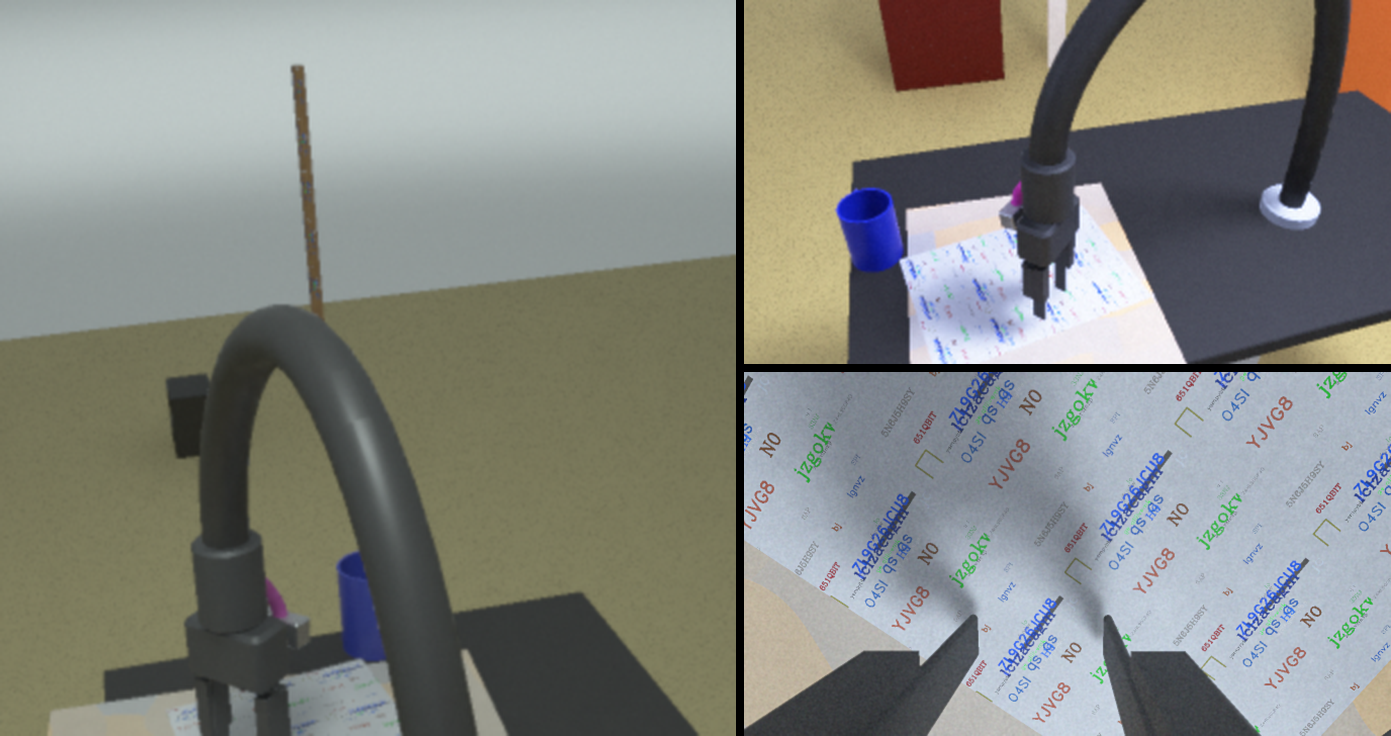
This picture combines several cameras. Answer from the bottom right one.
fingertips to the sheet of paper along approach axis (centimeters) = 0.8
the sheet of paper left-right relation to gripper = right
